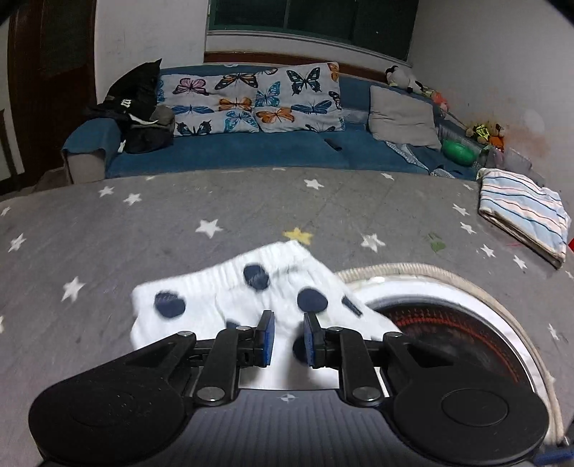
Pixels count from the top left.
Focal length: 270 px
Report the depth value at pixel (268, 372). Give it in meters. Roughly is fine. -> 0.15 meters.
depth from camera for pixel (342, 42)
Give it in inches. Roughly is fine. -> 80 inches.
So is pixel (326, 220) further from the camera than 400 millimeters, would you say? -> No.
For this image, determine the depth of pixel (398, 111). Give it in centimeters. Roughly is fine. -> 170 centimeters.
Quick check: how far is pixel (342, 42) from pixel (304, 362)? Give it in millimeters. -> 2922 millimeters.
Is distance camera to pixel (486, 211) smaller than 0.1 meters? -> No.
